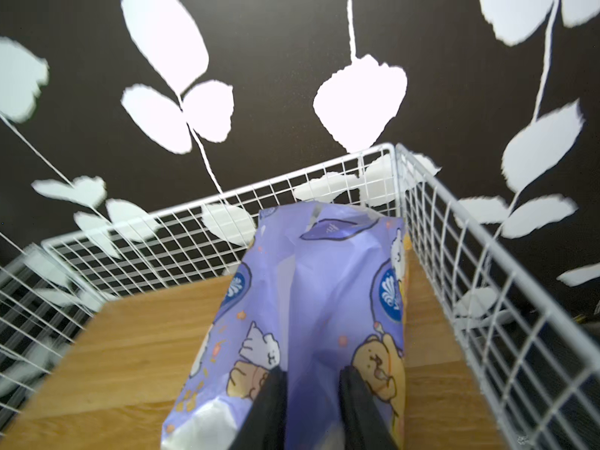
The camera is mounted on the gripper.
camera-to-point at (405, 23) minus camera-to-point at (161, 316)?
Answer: The point at (405, 23) is 4.0 cm farther back.
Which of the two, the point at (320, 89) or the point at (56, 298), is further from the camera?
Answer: The point at (56, 298) is farther.
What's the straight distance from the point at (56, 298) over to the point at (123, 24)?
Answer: About 56.3 cm, straight-line.
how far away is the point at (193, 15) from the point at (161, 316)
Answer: It's about 27.1 cm.
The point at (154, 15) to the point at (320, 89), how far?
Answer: The distance is about 17.9 cm.
